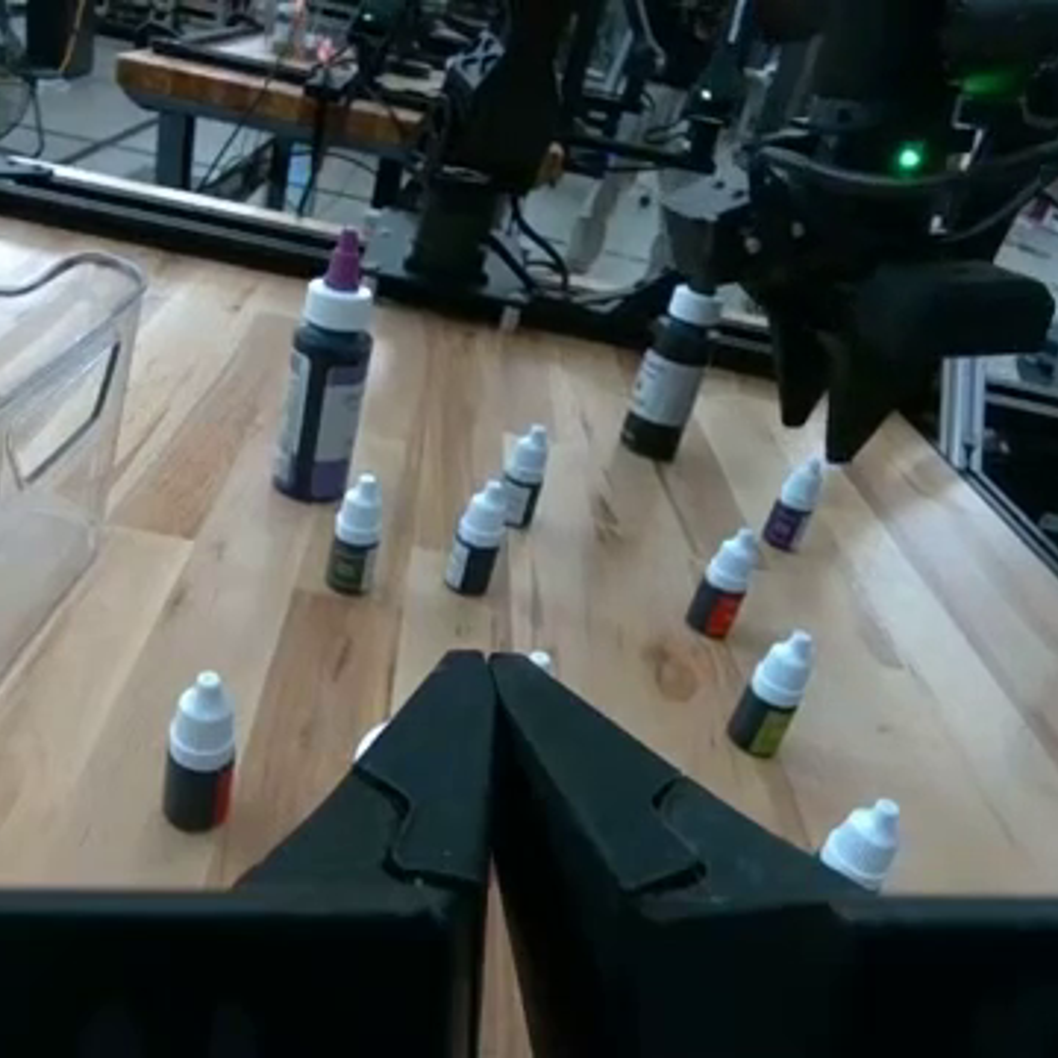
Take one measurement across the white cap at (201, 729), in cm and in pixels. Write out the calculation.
True size ≈ 2.5 cm
Edges: (201, 674), (201, 768)
Apparent size = 768 − 674 = 94 px
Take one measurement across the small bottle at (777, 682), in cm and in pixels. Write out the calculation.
True size ≈ 4.8 cm
Edges: (746, 751), (801, 631)
Apparent size = √((801 − 746)² + (751 − 631)²) = 132 px
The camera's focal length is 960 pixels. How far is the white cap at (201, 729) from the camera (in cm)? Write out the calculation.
Depth = focal length × true size ÷ apparent size = 960 × 2.5 ÷ 94 = 25.5 cm
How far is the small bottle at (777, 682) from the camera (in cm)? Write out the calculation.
Depth = focal length × true size ÷ apparent size = 960 × 4.8 ÷ 132 = 34.9 cm
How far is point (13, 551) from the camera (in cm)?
33.6
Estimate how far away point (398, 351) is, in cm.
62.3
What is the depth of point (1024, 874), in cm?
31.3
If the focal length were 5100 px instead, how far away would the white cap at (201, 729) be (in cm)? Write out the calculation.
Depth = focal length × true size ÷ apparent size = 5100 × 2.5 ÷ 94 = 135.6 cm
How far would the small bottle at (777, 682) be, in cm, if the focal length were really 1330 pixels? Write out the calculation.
Depth = focal length × true size ÷ apparent size = 1330 × 4.8 ÷ 132 = 48.4 cm
